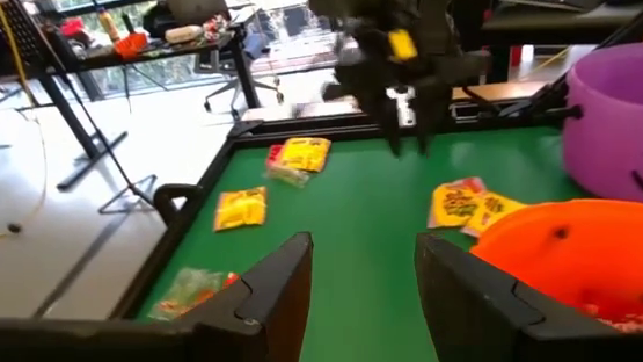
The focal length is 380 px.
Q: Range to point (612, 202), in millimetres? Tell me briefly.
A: From the viewpoint of this photo, point (612, 202) is 255 mm away.
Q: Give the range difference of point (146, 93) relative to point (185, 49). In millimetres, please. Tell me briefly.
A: The additional distance from the camera to point (146, 93), beyond point (185, 49), is 1850 mm.
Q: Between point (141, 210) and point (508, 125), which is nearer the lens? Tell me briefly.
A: In the comparison between point (508, 125) and point (141, 210), the closer to the camera is point (508, 125).
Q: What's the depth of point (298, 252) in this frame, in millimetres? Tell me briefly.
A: The range from the camera to point (298, 252) is 88 mm.
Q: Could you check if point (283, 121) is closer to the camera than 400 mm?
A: no
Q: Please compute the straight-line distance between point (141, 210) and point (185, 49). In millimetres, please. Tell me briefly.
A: The distance of point (141, 210) from point (185, 49) is about 956 mm.
